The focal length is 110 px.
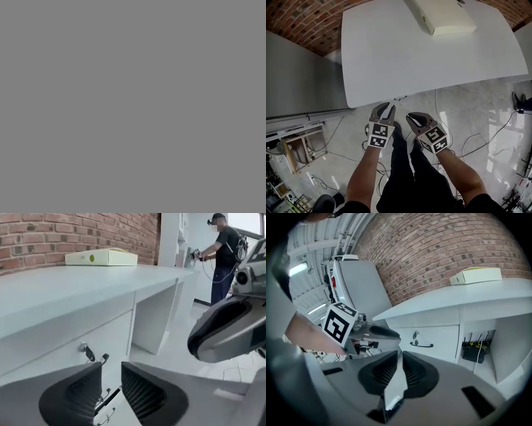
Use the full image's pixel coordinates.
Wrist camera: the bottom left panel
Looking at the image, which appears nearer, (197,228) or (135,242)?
(135,242)

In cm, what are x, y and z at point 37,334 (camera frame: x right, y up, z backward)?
(-11.2, -2.0, -9.6)

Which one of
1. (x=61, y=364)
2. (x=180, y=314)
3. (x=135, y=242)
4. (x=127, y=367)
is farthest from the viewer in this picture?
(x=180, y=314)

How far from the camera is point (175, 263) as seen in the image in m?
1.668

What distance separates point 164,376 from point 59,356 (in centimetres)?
14.7

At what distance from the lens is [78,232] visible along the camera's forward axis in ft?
1.590

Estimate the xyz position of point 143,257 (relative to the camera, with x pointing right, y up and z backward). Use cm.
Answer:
(15.8, 77.4, -123.2)

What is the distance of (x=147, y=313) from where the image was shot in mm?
871

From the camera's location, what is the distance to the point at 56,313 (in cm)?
5.6

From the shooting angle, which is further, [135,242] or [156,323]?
[135,242]

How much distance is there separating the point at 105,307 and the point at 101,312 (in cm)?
1.2

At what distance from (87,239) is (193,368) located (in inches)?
52.48

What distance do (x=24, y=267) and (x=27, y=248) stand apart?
101 millimetres

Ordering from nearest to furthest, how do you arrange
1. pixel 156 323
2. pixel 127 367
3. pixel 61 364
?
pixel 127 367, pixel 61 364, pixel 156 323

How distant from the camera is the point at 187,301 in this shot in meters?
1.474

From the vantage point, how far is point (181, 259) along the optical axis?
1.714 meters

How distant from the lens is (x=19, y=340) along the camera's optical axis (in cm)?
7.9

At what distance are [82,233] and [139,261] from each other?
31.25 inches

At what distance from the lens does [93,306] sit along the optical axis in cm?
15.6

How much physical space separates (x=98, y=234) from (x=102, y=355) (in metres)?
0.812

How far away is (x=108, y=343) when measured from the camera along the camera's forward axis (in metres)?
0.236

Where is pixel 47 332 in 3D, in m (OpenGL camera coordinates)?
(-0.106, -0.019, -0.107)

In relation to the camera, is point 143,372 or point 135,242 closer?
point 143,372
